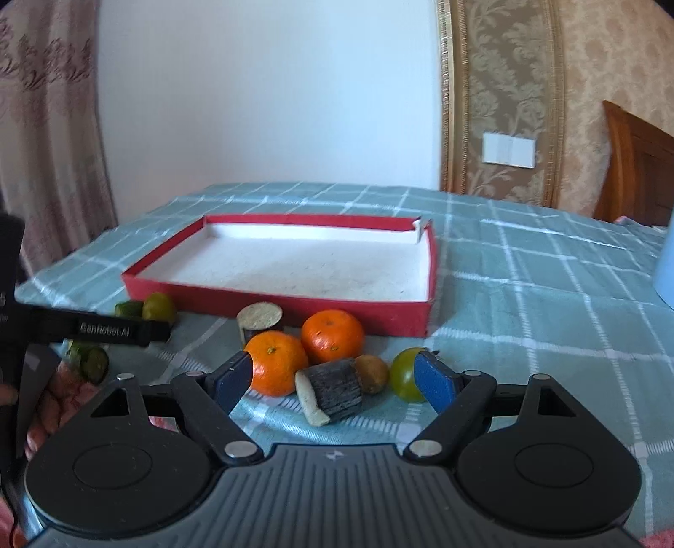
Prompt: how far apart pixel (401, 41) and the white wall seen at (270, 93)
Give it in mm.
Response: It's about 428 millimeters.

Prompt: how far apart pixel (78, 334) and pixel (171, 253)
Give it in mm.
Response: It's about 250 millimeters.

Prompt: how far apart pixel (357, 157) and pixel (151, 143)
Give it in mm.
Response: It's about 734 millimeters.

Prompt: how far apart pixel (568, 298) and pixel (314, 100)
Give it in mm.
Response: It's about 844 millimeters.

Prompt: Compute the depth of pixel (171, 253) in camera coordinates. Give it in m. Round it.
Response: It's 0.37 meters away.

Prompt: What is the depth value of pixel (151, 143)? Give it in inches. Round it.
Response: Depth: 36 inches.

